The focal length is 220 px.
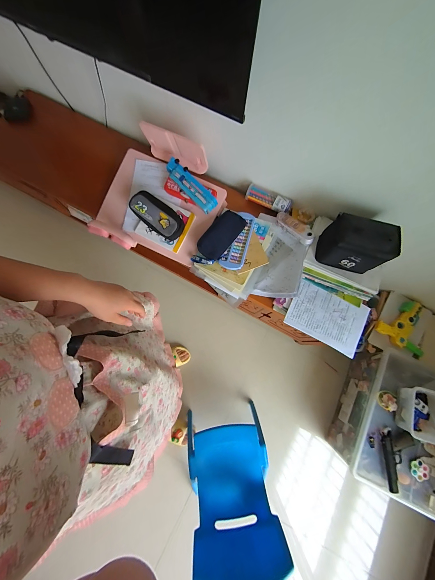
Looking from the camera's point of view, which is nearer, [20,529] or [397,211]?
[20,529]

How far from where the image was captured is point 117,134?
105.7cm

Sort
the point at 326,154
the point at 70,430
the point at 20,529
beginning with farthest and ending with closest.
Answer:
the point at 326,154 → the point at 70,430 → the point at 20,529

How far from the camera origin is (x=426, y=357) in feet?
3.41

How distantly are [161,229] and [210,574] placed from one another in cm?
108.8

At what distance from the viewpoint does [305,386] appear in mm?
1339

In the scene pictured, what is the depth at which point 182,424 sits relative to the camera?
43.44 inches

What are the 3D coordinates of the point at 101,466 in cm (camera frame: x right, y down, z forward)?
(-18.8, 28.6, 36.2)

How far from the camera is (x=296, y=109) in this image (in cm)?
81.2

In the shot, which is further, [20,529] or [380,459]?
[380,459]

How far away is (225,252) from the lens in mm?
889

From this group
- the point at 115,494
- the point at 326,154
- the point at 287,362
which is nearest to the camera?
the point at 115,494

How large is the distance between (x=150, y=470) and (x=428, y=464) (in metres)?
1.09

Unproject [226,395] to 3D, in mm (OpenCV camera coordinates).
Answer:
(49, 577, 1224)

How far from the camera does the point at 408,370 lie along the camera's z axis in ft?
3.46

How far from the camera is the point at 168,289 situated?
1.40 m

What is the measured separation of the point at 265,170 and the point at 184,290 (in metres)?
0.78

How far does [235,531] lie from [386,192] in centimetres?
136.3

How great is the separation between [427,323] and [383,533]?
1.40 meters

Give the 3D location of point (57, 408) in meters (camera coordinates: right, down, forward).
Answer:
(-0.160, 0.119, 0.223)

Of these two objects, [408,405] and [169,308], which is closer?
[408,405]

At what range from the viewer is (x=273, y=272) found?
0.88 metres

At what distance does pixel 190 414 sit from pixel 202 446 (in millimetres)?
234
